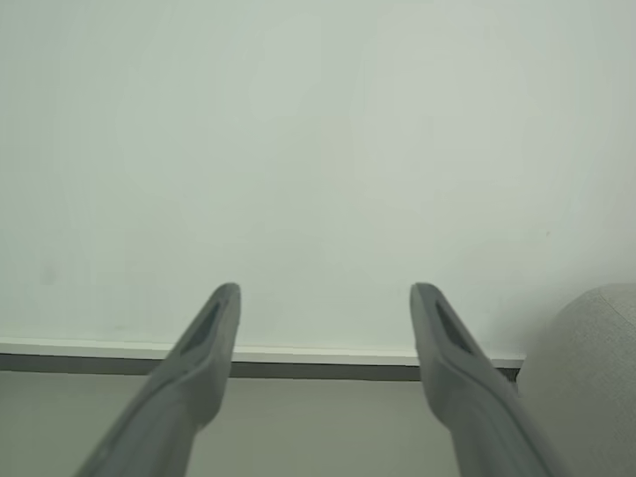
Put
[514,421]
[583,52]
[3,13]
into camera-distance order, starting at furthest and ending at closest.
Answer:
[583,52] → [3,13] → [514,421]

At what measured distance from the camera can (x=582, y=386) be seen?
558 mm

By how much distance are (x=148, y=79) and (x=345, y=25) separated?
0.835 feet

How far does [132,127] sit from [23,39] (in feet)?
0.491

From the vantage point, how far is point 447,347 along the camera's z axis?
10.2 cm

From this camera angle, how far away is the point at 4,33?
0.509 metres

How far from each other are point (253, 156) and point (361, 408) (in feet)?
1.589

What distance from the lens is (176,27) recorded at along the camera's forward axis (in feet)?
1.740

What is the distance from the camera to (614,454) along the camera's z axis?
48.9 cm

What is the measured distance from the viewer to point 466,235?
2.302 ft

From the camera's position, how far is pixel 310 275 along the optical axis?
2.304 feet

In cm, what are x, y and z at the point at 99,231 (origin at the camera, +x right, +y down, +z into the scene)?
(-31.8, -1.0, 62.6)

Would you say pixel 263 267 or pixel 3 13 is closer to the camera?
pixel 3 13

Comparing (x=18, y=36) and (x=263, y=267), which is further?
(x=263, y=267)

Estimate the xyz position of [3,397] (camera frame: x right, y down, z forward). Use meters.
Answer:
(-0.510, 0.257, 0.656)

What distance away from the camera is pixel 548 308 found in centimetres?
79.2

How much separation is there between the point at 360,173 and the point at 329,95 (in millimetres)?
118

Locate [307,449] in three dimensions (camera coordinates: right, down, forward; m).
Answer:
(-0.016, 0.346, 0.663)

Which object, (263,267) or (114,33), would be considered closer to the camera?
(114,33)

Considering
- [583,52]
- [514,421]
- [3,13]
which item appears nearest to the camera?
[514,421]

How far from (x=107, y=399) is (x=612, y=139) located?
36.00 inches

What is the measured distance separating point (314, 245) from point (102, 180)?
317 mm

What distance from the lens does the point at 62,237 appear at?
624mm
